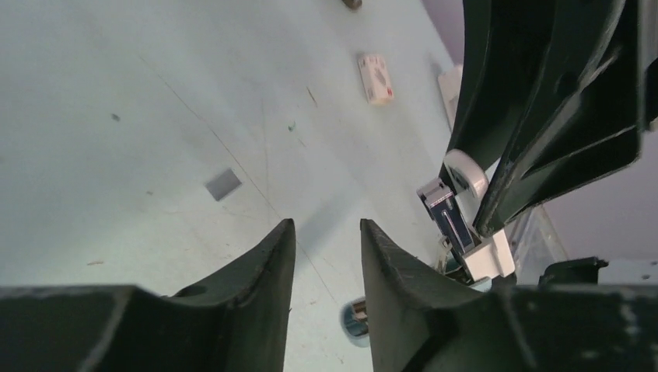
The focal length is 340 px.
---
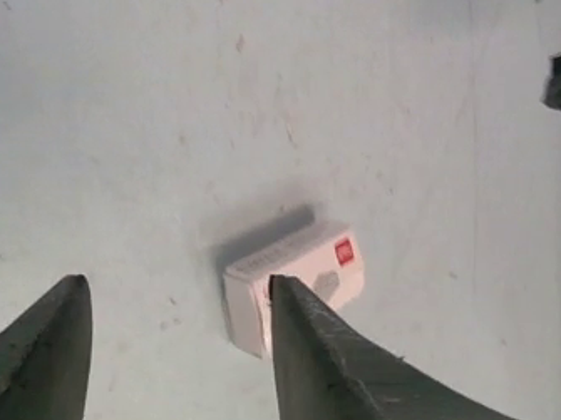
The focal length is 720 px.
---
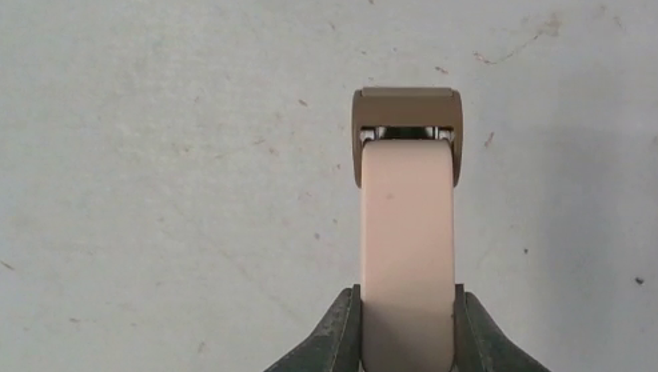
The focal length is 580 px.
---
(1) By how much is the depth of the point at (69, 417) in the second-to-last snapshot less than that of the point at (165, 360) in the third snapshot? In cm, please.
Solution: 15.8cm
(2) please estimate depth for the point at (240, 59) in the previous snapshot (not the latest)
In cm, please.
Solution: About 25.3cm
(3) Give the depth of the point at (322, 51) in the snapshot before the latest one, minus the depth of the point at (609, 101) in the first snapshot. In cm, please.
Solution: 14.0cm
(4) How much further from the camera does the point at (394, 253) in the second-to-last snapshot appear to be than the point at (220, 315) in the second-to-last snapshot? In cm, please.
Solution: About 7.0cm
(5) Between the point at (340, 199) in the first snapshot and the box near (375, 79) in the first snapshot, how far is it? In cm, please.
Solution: About 15.3cm
